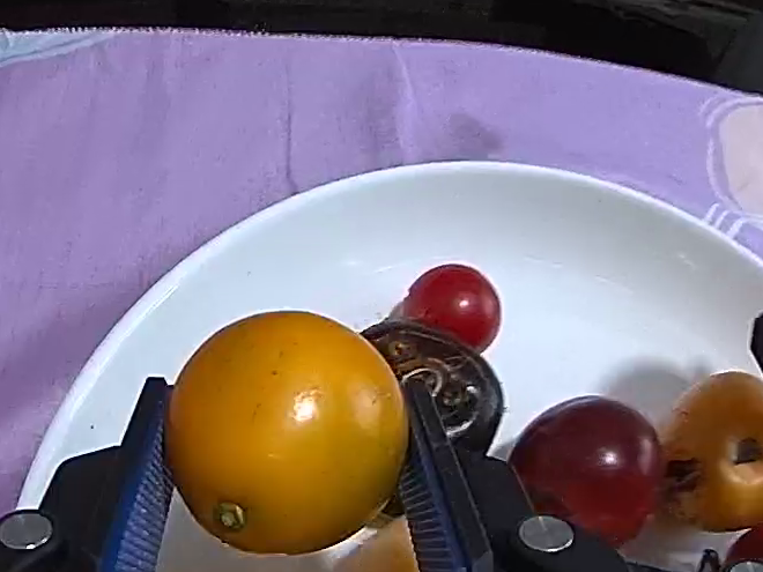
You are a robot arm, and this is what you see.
Pushing the white plate at column 628, row 298 to the smooth yellow-orange fruit at column 287, row 413 moves it, in depth from the camera, closer
direction to move the white plate at column 628, row 298 to reach the smooth yellow-orange fruit at column 287, row 413, left or right: left
